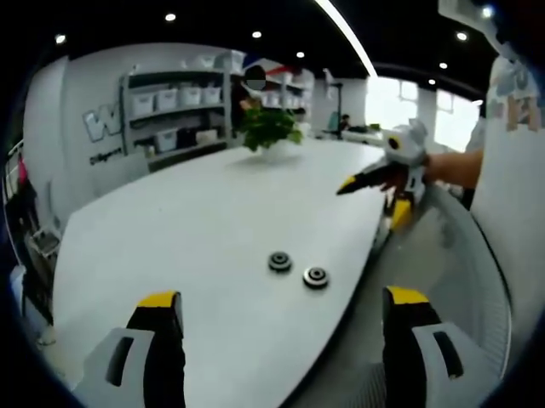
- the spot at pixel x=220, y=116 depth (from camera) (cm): 268.6
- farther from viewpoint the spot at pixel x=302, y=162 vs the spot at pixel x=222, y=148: spot at pixel x=222, y=148
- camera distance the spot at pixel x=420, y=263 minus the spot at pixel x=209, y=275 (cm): -10.4
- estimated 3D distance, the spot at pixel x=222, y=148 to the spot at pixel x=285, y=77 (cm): 198.5
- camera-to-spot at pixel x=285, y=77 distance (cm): 300.4
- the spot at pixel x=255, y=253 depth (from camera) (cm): 35.4
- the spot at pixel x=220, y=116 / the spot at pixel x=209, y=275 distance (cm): 305.6
